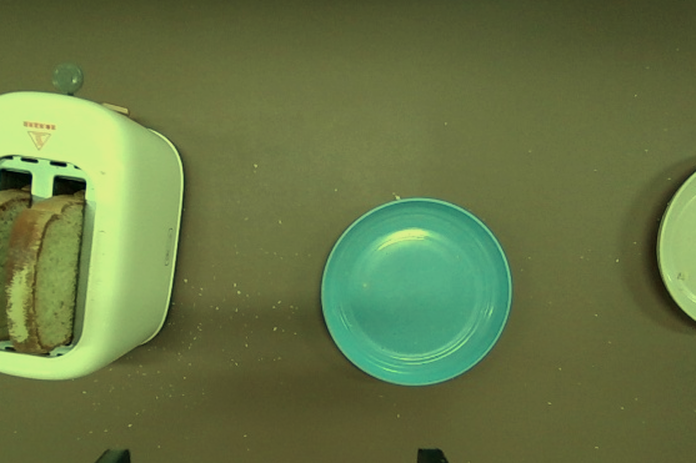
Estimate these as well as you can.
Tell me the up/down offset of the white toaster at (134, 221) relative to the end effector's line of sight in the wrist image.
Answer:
86 millimeters up.
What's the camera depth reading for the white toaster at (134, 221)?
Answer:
Roughly 382 millimeters.
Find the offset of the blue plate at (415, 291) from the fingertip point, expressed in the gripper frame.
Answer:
127 millimeters to the right / 14 millimeters up / 362 millimeters forward.
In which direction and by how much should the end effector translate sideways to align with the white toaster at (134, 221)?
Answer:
126 millimeters to the left.
